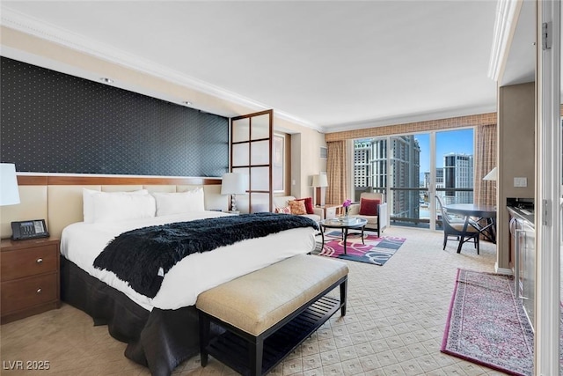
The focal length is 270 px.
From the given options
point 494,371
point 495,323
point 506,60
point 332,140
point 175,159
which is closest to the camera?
point 494,371

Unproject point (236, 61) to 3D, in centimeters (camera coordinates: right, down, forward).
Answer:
(-55, -155, 328)

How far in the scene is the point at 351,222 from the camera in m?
4.56

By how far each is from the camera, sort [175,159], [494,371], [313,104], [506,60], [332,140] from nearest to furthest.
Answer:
[494,371] → [506,60] → [175,159] → [313,104] → [332,140]

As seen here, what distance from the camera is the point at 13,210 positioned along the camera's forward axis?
2559 millimetres

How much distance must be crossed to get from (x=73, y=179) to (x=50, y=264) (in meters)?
0.98

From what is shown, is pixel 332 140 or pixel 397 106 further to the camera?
pixel 332 140

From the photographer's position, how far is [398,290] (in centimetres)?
293

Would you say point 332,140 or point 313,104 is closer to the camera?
point 313,104

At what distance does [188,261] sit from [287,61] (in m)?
2.66

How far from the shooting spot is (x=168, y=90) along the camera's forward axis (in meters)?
3.60

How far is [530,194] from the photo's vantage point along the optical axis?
3.06 m

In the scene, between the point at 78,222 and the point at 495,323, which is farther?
the point at 78,222

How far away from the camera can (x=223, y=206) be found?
4707mm

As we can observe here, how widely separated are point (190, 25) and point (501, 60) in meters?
3.25

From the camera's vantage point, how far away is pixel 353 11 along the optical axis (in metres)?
2.35

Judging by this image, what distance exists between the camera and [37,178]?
2713 mm

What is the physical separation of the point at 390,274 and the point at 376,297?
776 millimetres

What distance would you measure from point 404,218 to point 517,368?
536cm

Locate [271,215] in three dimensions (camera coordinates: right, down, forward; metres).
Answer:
(-0.11, 0.30, 3.00)

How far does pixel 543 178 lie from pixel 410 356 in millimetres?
1356

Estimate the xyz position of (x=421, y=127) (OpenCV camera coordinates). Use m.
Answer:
(3.11, -1.35, 5.96)

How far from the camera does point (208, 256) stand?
1807 mm
